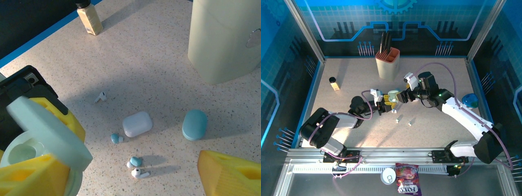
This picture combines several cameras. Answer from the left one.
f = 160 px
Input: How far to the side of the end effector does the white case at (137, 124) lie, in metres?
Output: 0.011 right
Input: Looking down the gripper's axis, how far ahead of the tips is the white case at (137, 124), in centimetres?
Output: 19.9
